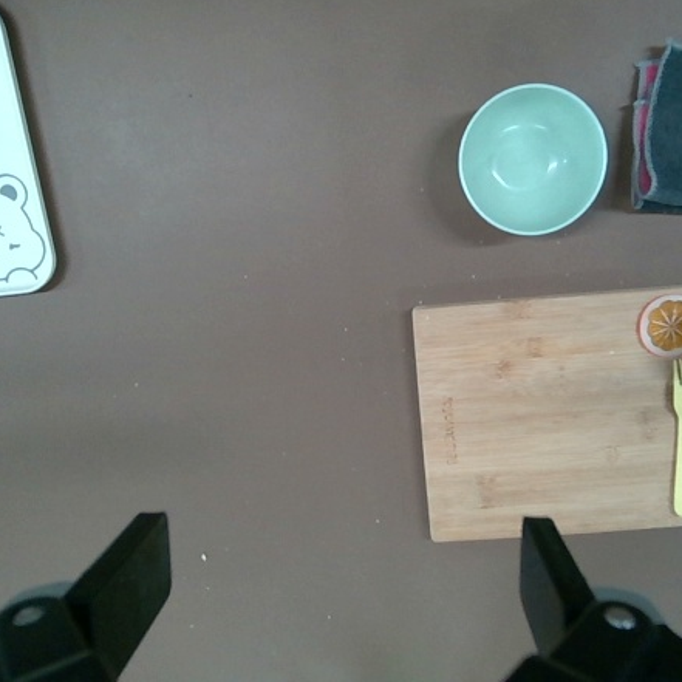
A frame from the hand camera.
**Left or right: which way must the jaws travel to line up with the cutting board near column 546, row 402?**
I'm going with right.

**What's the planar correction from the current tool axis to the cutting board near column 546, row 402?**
It's 16.1 cm right and 7.0 cm down.

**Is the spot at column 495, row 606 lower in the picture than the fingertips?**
Yes.

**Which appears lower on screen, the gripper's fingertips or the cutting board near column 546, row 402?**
In the image, the gripper's fingertips appear lower than the cutting board near column 546, row 402.

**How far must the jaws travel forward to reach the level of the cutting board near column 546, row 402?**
39.2 cm along the approach axis.

